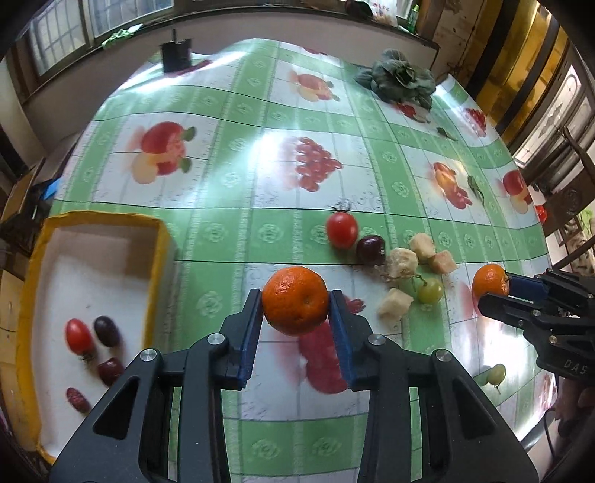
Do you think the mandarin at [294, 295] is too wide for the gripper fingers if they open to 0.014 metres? yes
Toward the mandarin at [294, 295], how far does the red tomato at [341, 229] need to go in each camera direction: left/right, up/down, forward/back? left: 0.041 metres, down: 0.037 metres, back: 0.093 metres
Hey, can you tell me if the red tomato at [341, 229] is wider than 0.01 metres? yes
